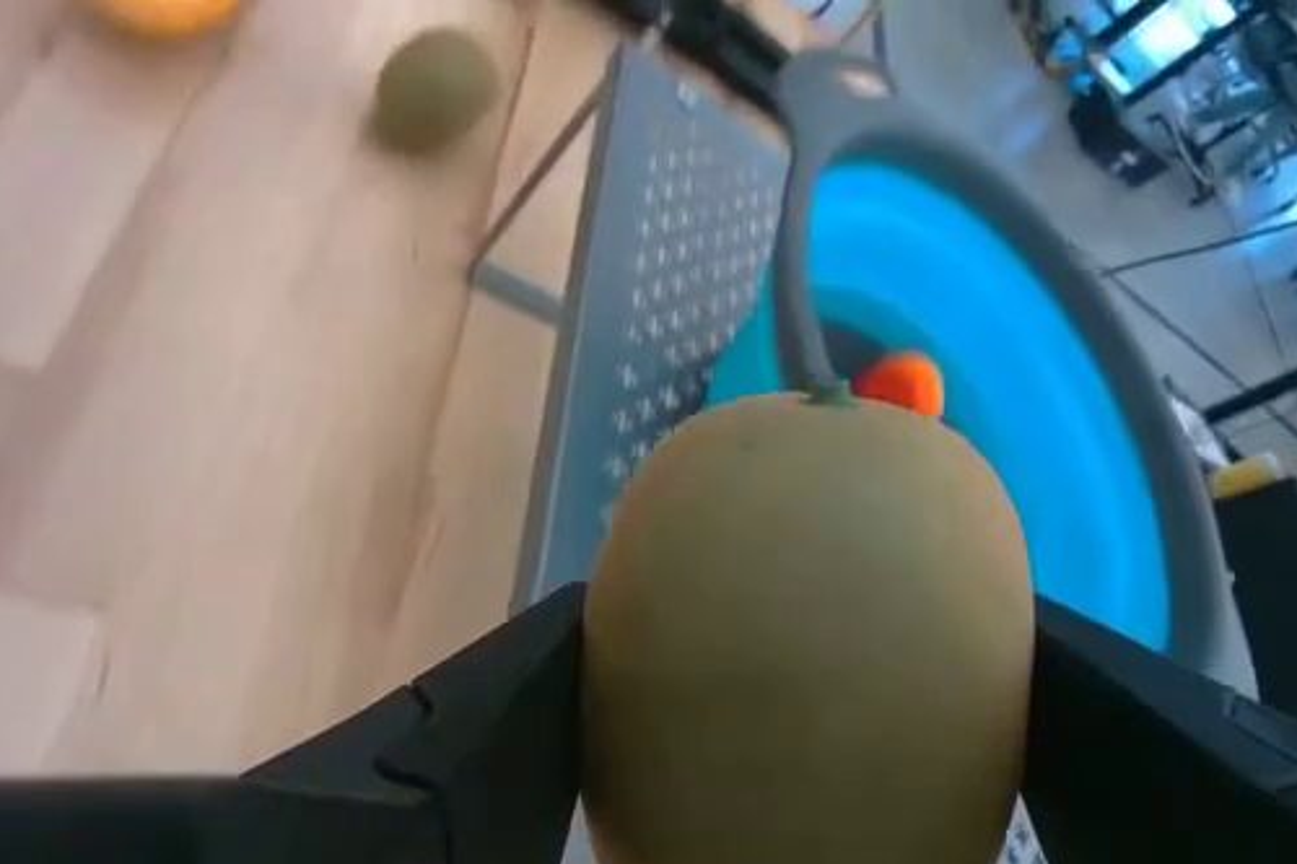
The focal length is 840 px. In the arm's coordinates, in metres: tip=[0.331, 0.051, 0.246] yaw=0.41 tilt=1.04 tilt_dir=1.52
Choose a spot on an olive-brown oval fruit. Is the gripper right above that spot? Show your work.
Olive-brown oval fruit: at (810, 644)
Going straight down, the gripper lands at: (810, 613)
Error right in the picture ≈ -0.020 m
Error up in the picture ≈ -0.014 m
Picture right, in the arm's axes = (cos(yaw), sin(yaw)) = (cos(0.41), sin(0.41)) = (0.917, 0.399)
Picture up, in the arm's axes = (-sin(yaw), cos(yaw)) = (-0.399, 0.917)
Move = error right * picture right + error up * picture up = -0.020 * (0.917, 0.399) + (-0.014) * (-0.399, 0.917) = (-0.013, -0.021) m
Goal = tip + move = (0.331, 0.051) + (-0.013, -0.021) = (0.318, 0.030) m
Distance to move = sqrt((-0.013)^2 + (-0.021)^2) = 0.025 m
Lined up (within 0.02 m)? 0.025 >= 0.02, so no
